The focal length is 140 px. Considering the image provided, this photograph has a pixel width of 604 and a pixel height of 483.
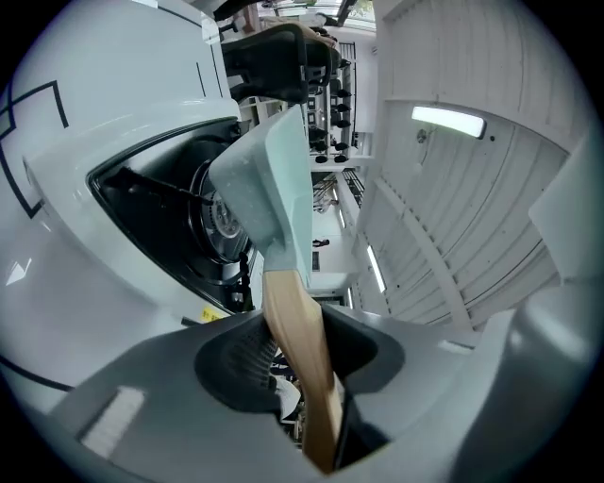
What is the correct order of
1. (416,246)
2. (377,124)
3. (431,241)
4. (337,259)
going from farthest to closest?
(337,259)
(377,124)
(416,246)
(431,241)

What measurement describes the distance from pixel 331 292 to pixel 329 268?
1294 millimetres

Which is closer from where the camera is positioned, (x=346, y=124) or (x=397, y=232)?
(x=346, y=124)

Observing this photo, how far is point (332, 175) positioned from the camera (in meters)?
5.883

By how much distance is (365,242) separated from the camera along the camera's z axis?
178.94 inches

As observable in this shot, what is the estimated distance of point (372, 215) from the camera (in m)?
4.062

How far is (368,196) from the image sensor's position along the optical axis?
3897mm

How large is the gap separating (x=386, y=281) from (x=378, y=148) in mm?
3386

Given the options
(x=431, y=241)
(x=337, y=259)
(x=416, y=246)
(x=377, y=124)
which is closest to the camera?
(x=431, y=241)

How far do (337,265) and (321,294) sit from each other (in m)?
1.516

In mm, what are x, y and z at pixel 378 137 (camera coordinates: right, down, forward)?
(1901, -2473, 2741)

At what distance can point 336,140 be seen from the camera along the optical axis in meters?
2.661

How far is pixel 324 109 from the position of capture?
2185 millimetres

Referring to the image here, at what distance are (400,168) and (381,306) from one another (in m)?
3.477

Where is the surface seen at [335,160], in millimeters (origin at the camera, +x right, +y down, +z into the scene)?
(761, -1694, 2784)

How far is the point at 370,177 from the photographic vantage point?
11.494ft

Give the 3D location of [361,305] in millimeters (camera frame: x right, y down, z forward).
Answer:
(2289, 2437, 4757)

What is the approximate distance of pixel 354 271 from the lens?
15.401 ft

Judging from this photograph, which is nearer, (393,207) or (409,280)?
(409,280)

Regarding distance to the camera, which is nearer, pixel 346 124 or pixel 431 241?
pixel 431 241

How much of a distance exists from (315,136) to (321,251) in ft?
11.782

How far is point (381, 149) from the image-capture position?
2928 millimetres

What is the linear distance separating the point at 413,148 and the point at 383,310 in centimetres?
382.9
